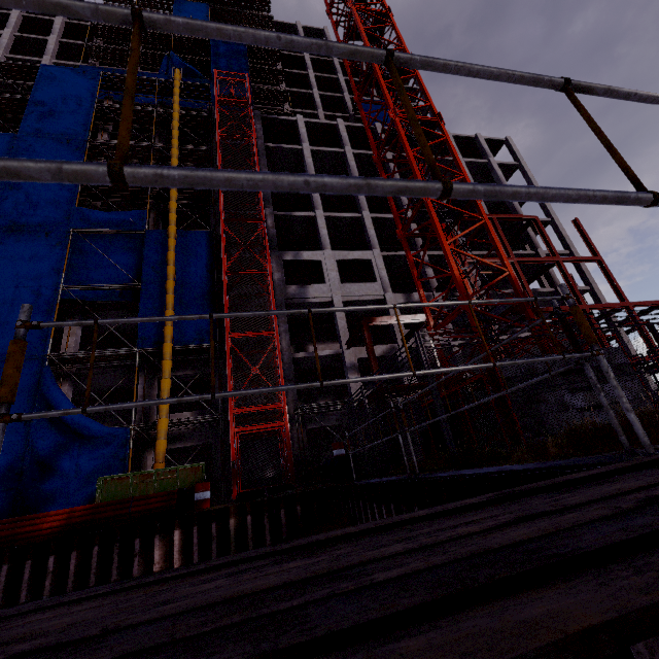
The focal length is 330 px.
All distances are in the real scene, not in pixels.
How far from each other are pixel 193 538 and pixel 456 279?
11.5 metres

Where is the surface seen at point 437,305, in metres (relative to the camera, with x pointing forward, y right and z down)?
(2.42, 0.79, -0.18)

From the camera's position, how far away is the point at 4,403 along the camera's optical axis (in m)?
1.60

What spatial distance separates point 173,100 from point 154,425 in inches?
962

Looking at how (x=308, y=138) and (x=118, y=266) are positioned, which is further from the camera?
(x=308, y=138)

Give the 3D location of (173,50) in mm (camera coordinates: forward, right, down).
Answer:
(38125, -18050, -32228)

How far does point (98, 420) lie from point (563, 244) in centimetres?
4102

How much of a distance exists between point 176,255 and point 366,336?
41.1ft

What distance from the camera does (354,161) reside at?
32.1 metres

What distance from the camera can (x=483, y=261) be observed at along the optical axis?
12.2 m

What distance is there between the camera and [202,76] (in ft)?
112

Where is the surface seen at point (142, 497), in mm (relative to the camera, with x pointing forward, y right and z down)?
(9766, -5539, 4990)

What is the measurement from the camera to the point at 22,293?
1727cm

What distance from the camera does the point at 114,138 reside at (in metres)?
26.4

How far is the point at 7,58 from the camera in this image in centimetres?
3309

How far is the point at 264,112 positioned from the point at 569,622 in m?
41.9

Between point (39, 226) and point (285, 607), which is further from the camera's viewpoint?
point (39, 226)

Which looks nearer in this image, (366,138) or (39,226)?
(39,226)

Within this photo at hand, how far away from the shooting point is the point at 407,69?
56.6 ft

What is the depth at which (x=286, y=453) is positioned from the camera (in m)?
15.5

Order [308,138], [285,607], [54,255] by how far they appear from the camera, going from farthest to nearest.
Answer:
[308,138] > [54,255] > [285,607]

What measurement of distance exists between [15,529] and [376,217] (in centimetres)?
2735

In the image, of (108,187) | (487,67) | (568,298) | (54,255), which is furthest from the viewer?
(108,187)
